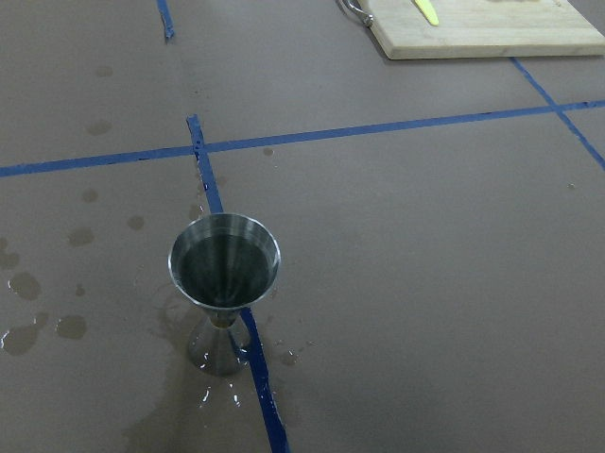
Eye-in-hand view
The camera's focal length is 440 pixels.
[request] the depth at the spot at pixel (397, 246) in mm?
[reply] 353 mm
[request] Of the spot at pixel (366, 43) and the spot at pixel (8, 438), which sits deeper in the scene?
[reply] the spot at pixel (366, 43)
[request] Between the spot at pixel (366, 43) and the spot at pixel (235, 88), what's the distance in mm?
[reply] 177 mm
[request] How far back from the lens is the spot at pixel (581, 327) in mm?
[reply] 339 mm
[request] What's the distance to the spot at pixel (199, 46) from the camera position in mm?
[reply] 451 mm
